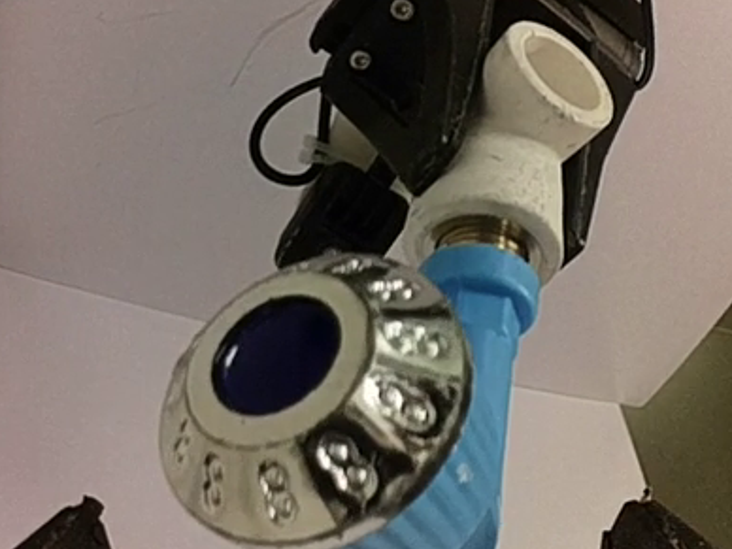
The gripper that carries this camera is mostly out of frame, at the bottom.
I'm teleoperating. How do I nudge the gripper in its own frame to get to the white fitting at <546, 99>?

right 1.6 inches; up 1.9 inches; forward 3.2 inches

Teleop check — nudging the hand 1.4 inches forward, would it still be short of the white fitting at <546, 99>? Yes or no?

yes

